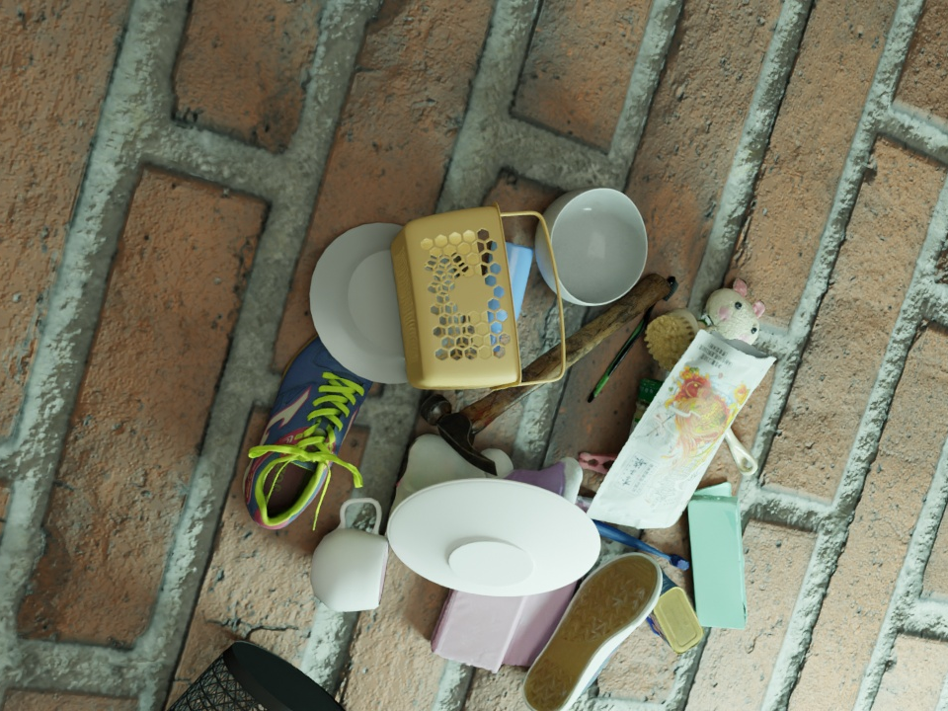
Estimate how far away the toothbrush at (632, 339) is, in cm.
111.1
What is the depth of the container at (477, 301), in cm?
93.1
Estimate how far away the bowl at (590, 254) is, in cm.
103.1
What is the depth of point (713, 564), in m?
1.17
